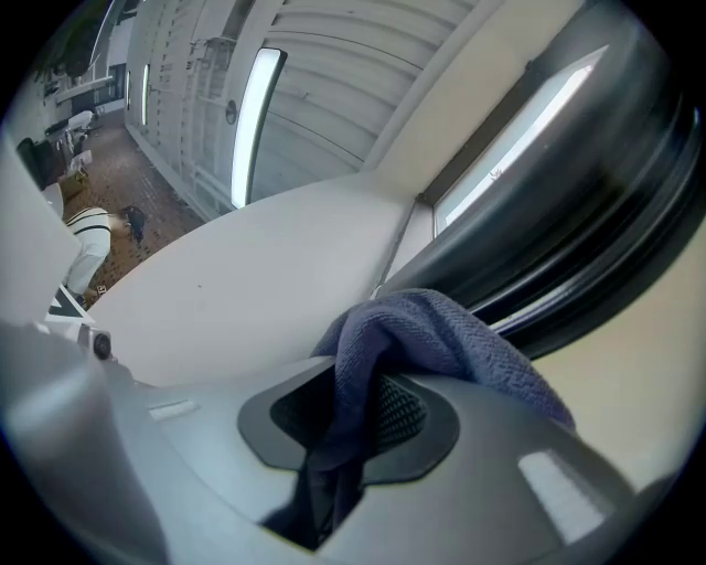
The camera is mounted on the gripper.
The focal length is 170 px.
The surface at column 421, row 223 further away than the surface at column 384, row 306? Reply YES or NO. YES.
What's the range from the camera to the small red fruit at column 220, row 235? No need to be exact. I don't see any small red fruit in this image.
Range to the surface at column 503, row 223? No need to be exact. Somewhere near 74 mm.
